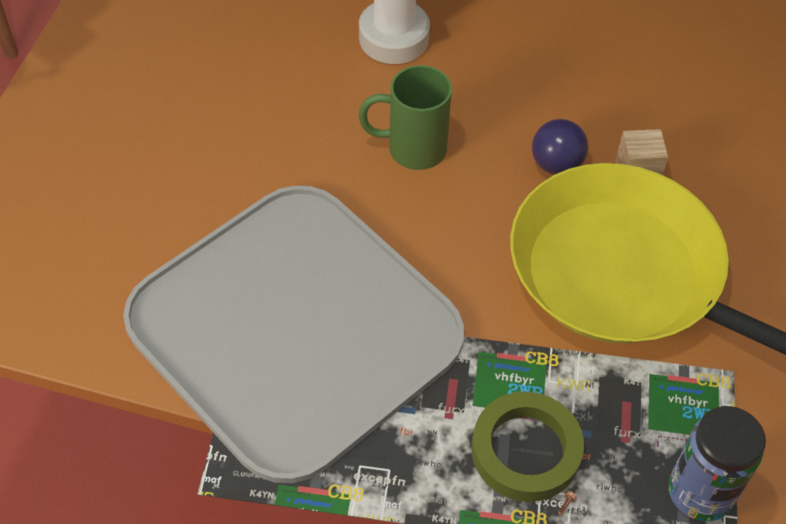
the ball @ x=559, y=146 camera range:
4.6 feet
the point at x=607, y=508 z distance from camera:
4.0 feet
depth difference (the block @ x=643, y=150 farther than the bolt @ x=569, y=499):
0.6 feet
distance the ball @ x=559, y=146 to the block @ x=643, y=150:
0.3 feet
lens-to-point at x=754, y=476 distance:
4.0 feet
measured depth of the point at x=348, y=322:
4.3 feet
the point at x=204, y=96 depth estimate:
5.0 feet
